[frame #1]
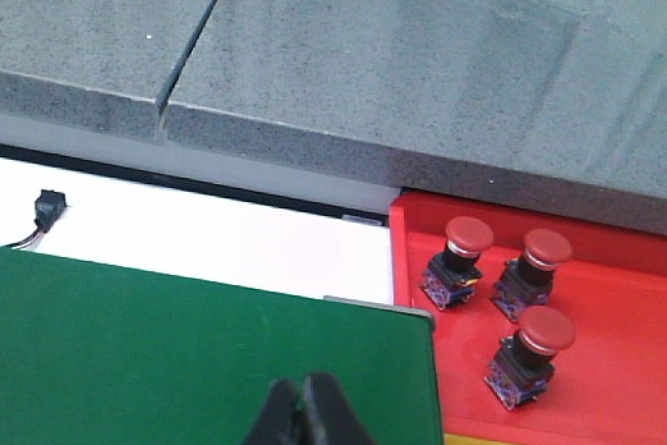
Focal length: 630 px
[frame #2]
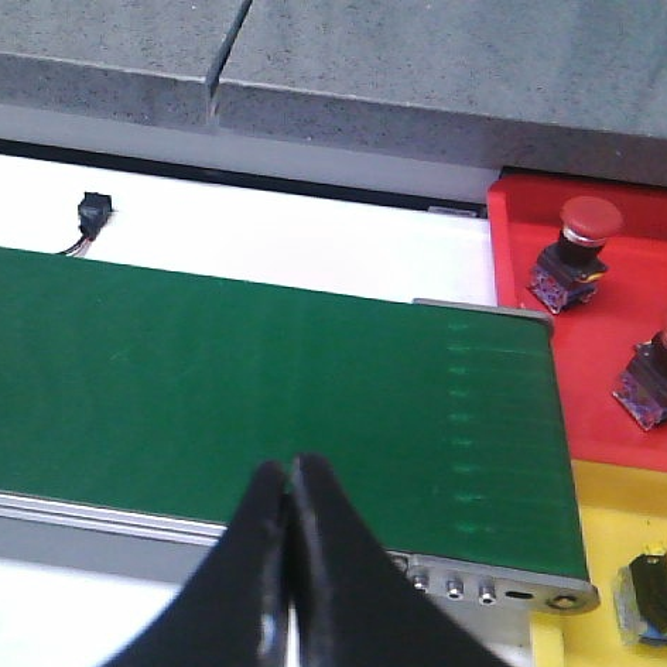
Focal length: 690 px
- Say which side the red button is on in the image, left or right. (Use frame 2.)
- Right
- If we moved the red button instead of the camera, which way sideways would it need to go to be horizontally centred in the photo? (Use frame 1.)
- Left
